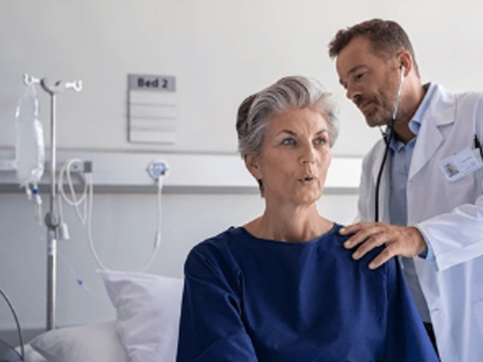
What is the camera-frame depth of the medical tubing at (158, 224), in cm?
270.9
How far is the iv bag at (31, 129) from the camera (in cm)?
247.9
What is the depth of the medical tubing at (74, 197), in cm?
256.2
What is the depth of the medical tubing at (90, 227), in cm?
263.5
